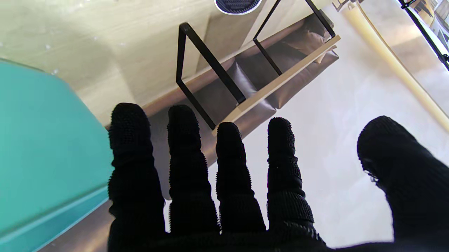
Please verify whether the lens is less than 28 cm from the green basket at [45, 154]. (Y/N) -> Y
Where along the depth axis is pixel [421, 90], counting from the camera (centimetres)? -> Roughly 84.0 cm from the viewpoint.
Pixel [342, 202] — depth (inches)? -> It's 20.6 in away.
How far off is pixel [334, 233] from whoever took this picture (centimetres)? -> About 48.7 cm.
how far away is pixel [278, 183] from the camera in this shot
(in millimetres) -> Close to 113 mm.
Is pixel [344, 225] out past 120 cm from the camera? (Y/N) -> N
